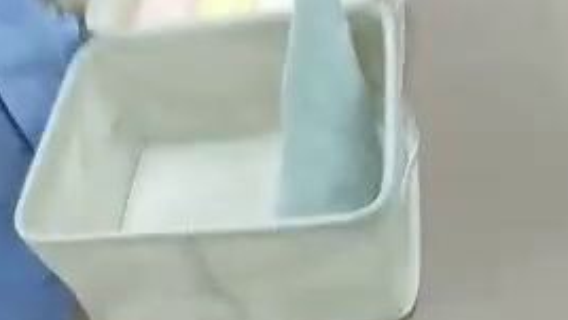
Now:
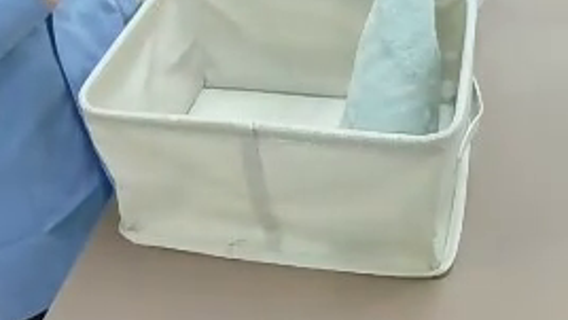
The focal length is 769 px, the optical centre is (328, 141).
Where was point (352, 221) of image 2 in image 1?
[308, 289]
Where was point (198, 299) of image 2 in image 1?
out of view
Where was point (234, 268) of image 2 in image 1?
out of view
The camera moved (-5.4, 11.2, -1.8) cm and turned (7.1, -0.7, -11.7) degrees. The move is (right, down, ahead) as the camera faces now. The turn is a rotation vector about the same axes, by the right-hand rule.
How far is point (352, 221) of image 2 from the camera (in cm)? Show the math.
Same point in image 1: (308, 289)
Lens distortion: small
Without the rotation = (308, 289) rotated by (-7.1, 0.7, 11.7) degrees = (276, 383)
Parallax in y = 383 - 221 = 162 px
Pixels from centre = 383 - 141 = 242 px
Depth = (focal length · move down - pixels from centre · move ahead) / parallax = (769 · 11.2 - 242 · (-1.8)) / 162 = (8612.8 - (-435.6)) / 162 = 9048.4 / 162 = 55.9 cm
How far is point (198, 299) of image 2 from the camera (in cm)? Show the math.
Same point in image 1: out of view, so can't triangulate
Depth by eye ≈ 57.8 cm
